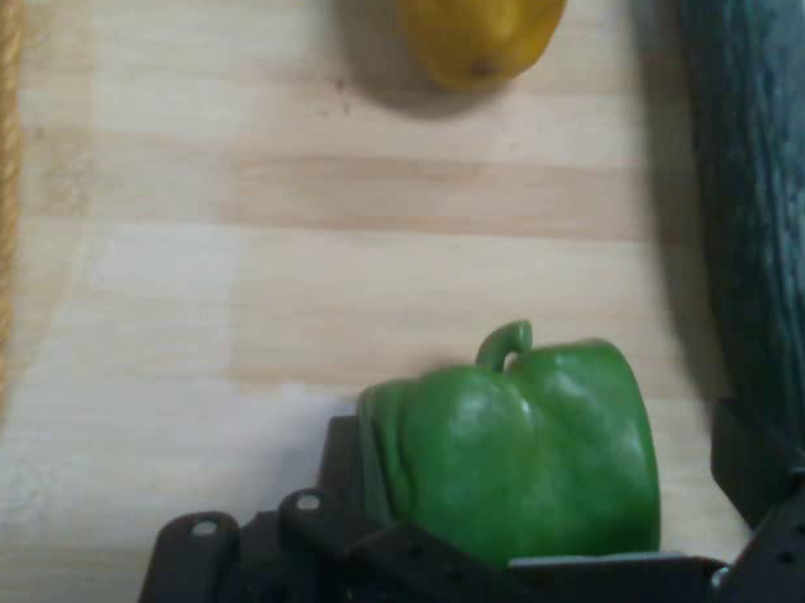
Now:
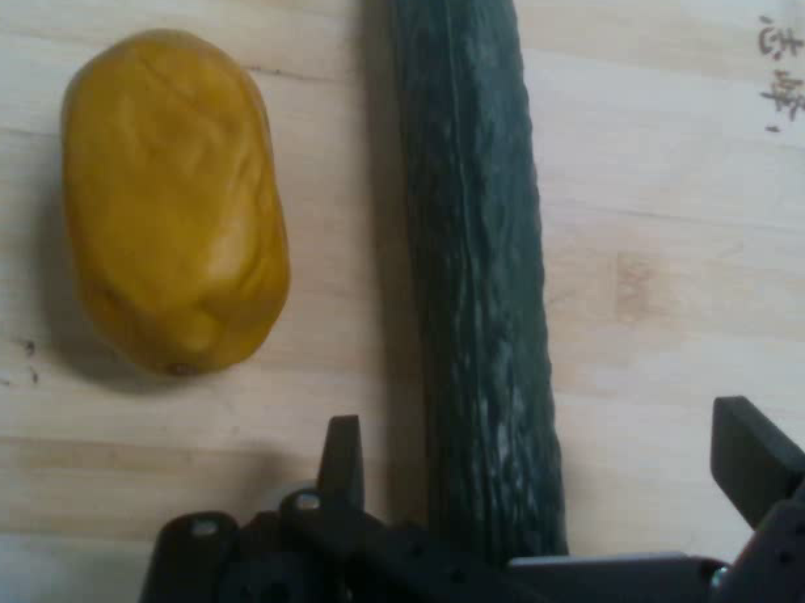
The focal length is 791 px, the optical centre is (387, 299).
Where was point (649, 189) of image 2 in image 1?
out of view
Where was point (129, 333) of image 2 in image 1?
[445, 27]
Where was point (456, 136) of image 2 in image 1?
out of view
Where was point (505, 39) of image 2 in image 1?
out of view
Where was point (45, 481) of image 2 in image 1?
[364, 189]
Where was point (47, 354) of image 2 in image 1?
[354, 88]
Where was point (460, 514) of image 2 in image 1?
[743, 177]
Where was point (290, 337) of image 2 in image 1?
[555, 67]
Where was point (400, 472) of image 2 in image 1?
[666, 179]
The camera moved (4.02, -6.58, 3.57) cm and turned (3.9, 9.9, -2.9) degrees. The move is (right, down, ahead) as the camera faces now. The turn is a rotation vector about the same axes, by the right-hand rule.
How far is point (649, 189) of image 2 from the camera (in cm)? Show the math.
In image 1: out of view, so can't triangulate
Depth by eye: about 26.7 cm
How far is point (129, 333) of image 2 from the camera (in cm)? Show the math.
In image 1: (445, 27)
Lens distortion: small
With the camera's turn undone = (445, 27) rotated by (-3.9, -9.9, 2.9) degrees = (320, 86)
Shift in y = 86 - 333 = -247 px
Pixels from centre = 86 - 299 = -213 px
Depth = (focal length * move down - pixels from centre * move ahead) / shift = (791 * (-6.58) - (-213) * 3.57) / (-247) = (-5204.78 - (-760.41)) / (-247) = -4444.37 / (-247) = 18.0 cm
